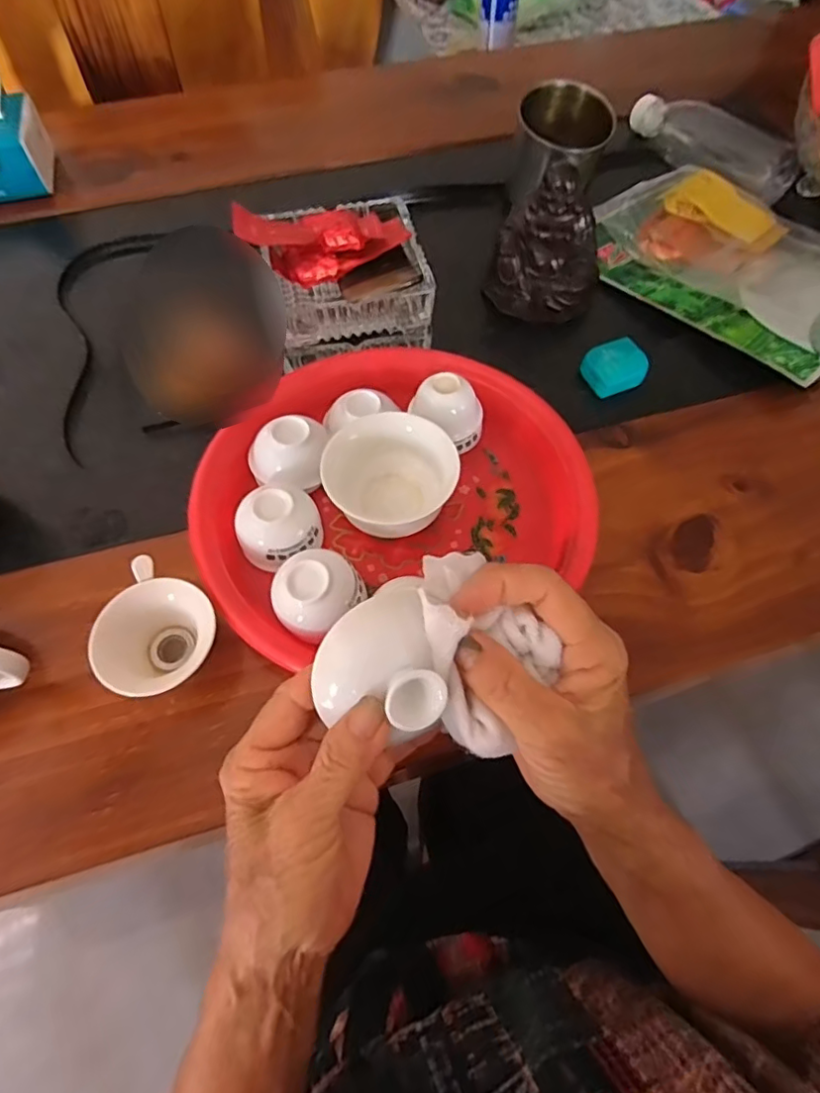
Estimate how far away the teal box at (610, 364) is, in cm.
45.6
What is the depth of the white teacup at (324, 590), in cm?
34.9
